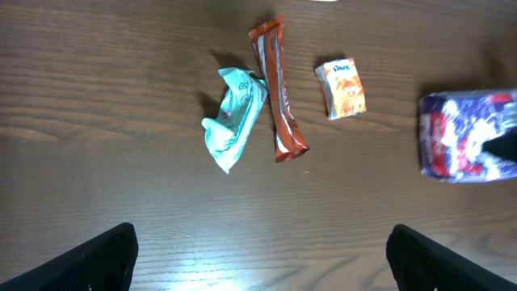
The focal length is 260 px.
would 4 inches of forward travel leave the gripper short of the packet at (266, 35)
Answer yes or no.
yes
